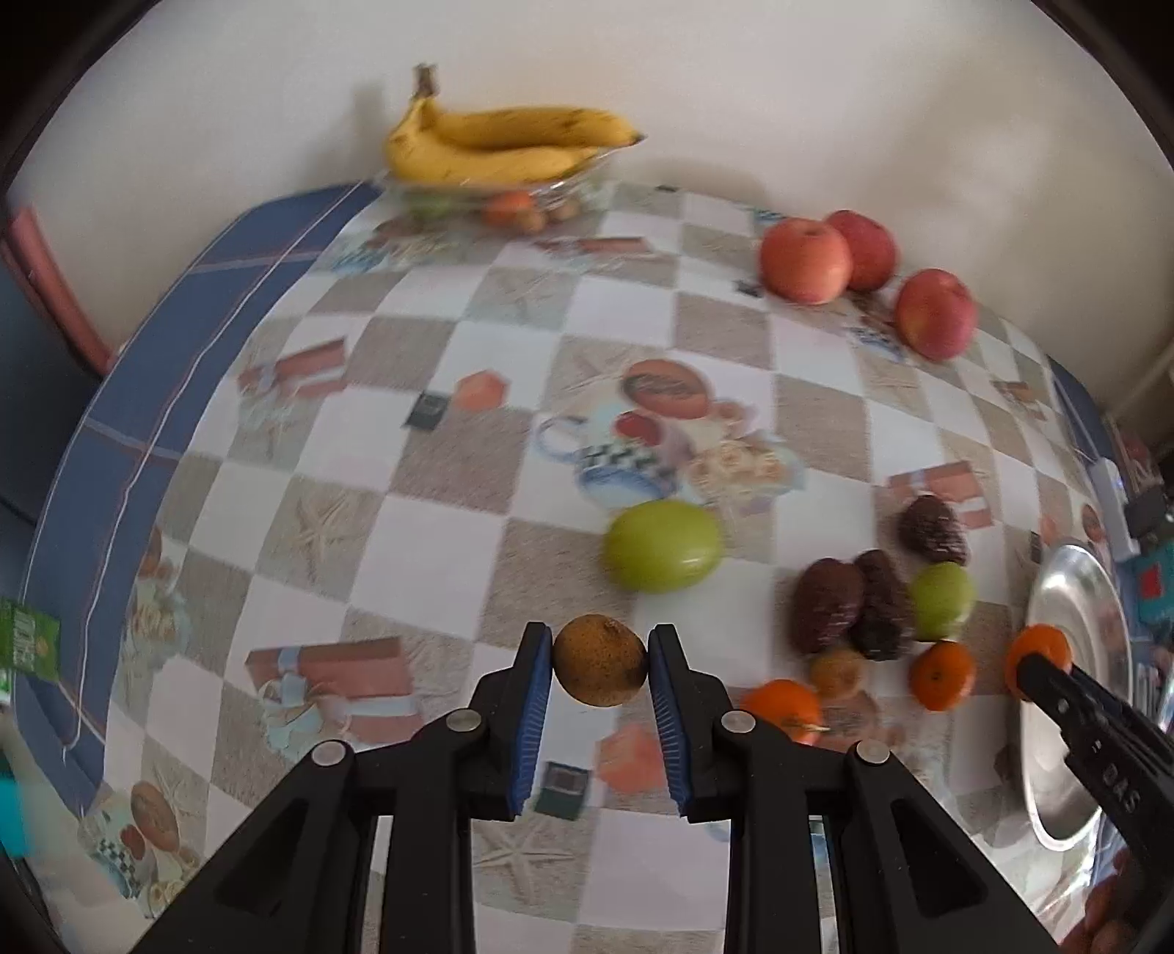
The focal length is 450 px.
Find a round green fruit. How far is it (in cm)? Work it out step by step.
Location: (662, 544)
Opposite edges: (603, 545), (723, 545)
Apparent span = 723 - 603 = 120 px
Real span ≈ 5.1 cm
Depth = focal length × real span / apparent span = 450 × 5.1 / 120 = 19.1 cm
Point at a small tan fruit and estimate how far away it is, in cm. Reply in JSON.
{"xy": [601, 660], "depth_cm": 11.4}
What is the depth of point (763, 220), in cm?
35.1
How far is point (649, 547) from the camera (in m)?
0.18
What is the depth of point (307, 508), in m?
0.21
